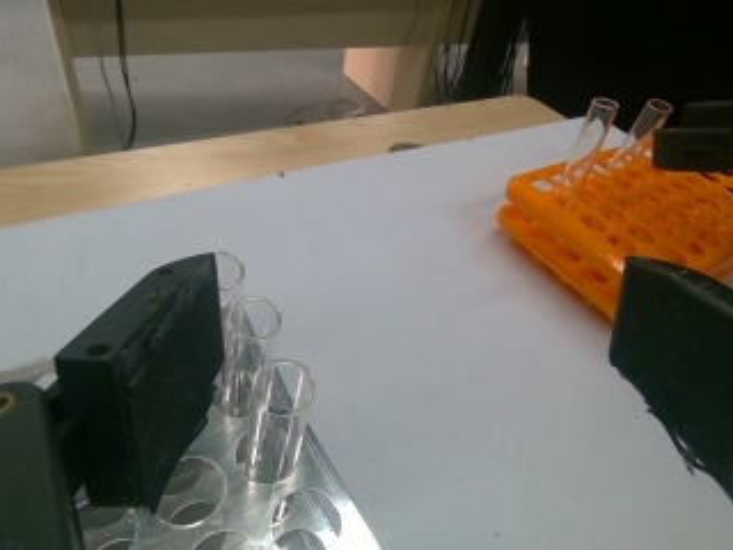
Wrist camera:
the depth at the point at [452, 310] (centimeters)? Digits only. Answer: 30.7
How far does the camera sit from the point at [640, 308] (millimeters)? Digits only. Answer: 91
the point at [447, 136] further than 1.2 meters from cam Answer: No.
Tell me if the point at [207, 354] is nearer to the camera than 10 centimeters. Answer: Yes.
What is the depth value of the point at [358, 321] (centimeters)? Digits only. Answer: 28.9
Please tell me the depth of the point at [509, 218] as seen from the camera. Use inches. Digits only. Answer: 14.0
